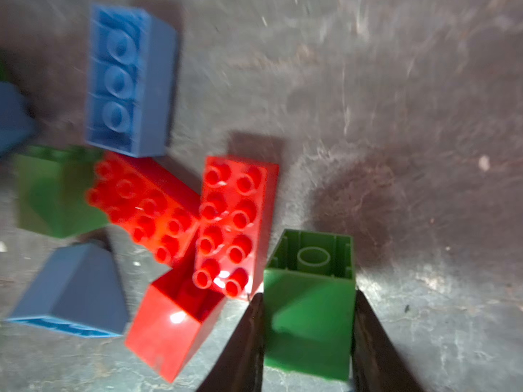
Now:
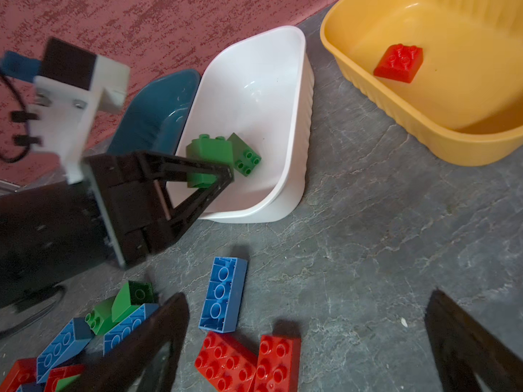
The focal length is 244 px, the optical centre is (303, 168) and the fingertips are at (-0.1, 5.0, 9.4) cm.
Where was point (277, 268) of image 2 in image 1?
[246, 41]
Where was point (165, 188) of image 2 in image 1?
out of view
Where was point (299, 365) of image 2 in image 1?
[279, 203]
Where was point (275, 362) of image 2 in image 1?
[235, 199]
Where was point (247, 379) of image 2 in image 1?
[182, 233]
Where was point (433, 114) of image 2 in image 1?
out of view
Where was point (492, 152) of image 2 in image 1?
out of view
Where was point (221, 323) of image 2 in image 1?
[129, 140]
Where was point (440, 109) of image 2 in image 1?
out of view
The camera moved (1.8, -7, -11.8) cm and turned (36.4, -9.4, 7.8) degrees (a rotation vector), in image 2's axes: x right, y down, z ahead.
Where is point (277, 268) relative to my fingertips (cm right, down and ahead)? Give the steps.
In image 1: (246, 41)
Lens distortion: small, but non-square pixels can throw off triangulation
Estimated depth ≈ 26.0 cm
Right of the camera ≈ -2.8 cm
Down from the camera ≈ 9.9 cm
Offset = (right, down, depth) − fingertips = (-2.8, 9.9, 26.0) − (-0.1, 5.0, 9.4) = (-2.7, 4.9, 16.6) cm
Would the fingertips close on that exact spot? no
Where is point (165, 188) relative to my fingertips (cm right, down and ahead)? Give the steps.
In image 1: out of view, so can't triangulate
Estimated depth ≈ 17.5 cm
Right of the camera = (x − centre x) × depth / focal length = (165 − 303) × 17.5 / 244 = -9.9 cm
Down from the camera = (y − centre y) × depth / focal length = (188 − 168) × 17.5 / 244 = 1.4 cm
Offset = (right, down, depth) − fingertips = (-9.9, 1.4, 17.5) − (-0.1, 5.0, 9.4) = (-9.8, -3.6, 8.1) cm
Would the fingertips close on that exact spot? no
